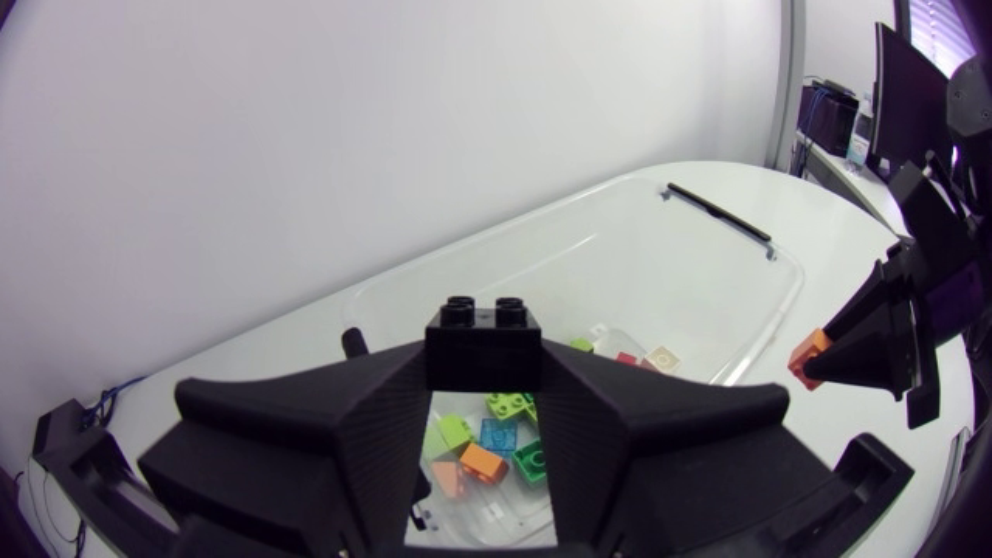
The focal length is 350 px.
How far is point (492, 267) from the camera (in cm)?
25.9
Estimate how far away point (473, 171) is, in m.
0.532
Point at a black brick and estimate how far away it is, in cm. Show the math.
Location: (484, 335)
Edges: (425, 344), (541, 344)
Size in the image = 541 − 425 = 116 px
Real size ≈ 3.3 cm
Depth = focal length × real size / size in the image = 350 × 3.3 / 116 = 10.0 cm
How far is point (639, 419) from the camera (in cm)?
4.1
